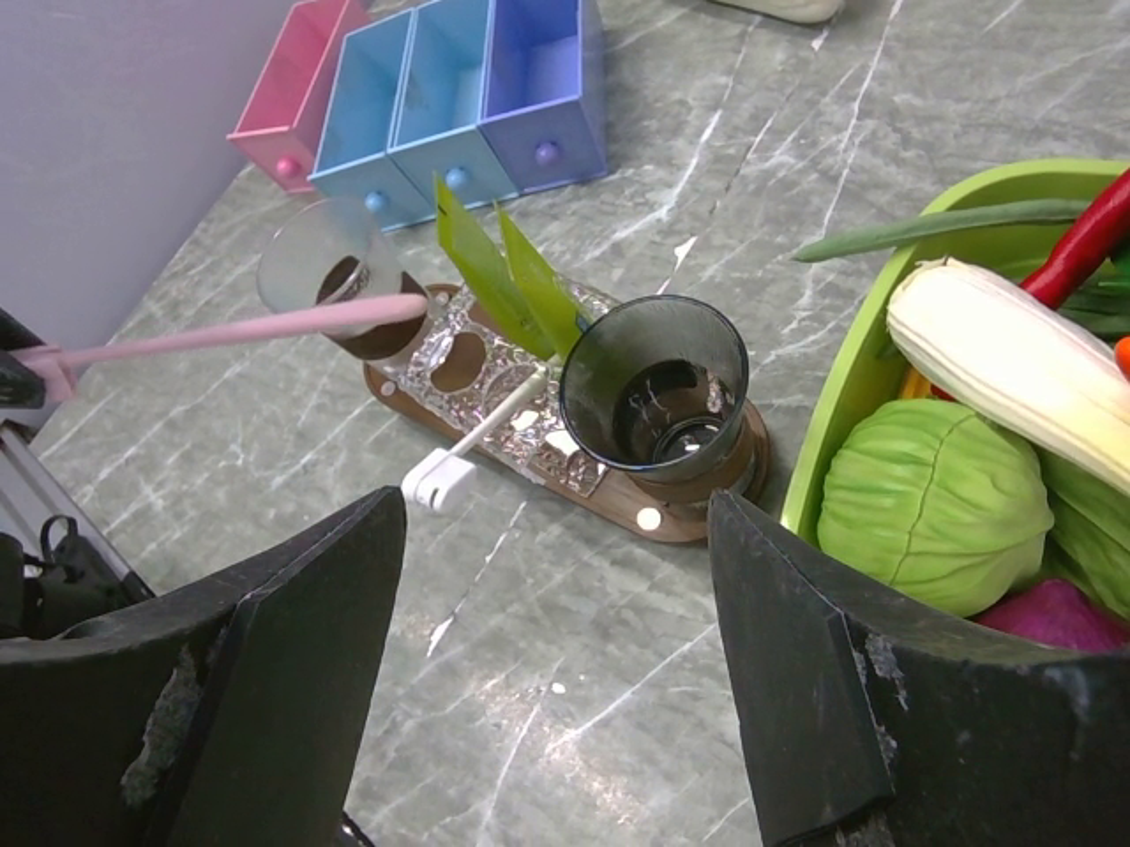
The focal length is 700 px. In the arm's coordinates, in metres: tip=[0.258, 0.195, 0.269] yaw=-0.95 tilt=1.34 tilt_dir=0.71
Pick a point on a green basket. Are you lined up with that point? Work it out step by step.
Green basket: pixel (866, 378)
Spot straight below the gripper: (752, 653)
Error right in the picture ~ 0.077 m
Error up in the picture ~ 0.117 m
Picture right, in the arm's axes = (cos(yaw), sin(yaw)) = (cos(-0.95), sin(-0.95)) = (0.582, -0.813)
Picture up, in the arm's axes = (-sin(yaw), cos(yaw)) = (0.813, 0.582)
Move = error right * picture right + error up * picture up = 0.077 * (0.582, -0.813) + 0.117 * (0.813, 0.582) = (0.140, 0.005) m
Goal = tip + move = (0.258, 0.195) + (0.140, 0.005) = (0.398, 0.200) m
Distance to move = sqrt(0.140**2 + 0.005**2) = 0.140 m
Lined up (within 0.02 m)? 0.140 >= 0.02, so no
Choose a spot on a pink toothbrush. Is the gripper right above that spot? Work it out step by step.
Pink toothbrush: pixel (53, 362)
Spot straight below the gripper: (752, 653)
Error right in the picture ~ -0.237 m
Error up in the picture ~ 0.096 m
Picture right, in the arm's axes = (cos(yaw), sin(yaw)) = (cos(-0.95), sin(-0.95)) = (0.582, -0.813)
Picture up, in the arm's axes = (-sin(yaw), cos(yaw)) = (0.813, 0.582)
Move = error right * picture right + error up * picture up = -0.237 * (0.582, -0.813) + 0.096 * (0.813, 0.582) = (-0.060, 0.249) m
Goal = tip + move = (0.258, 0.195) + (-0.060, 0.249) = (0.198, 0.444) m
Distance to move = sqrt((-0.060)**2 + 0.249**2) = 0.256 m
Lined up (within 0.02 m)? 0.256 >= 0.02, so no
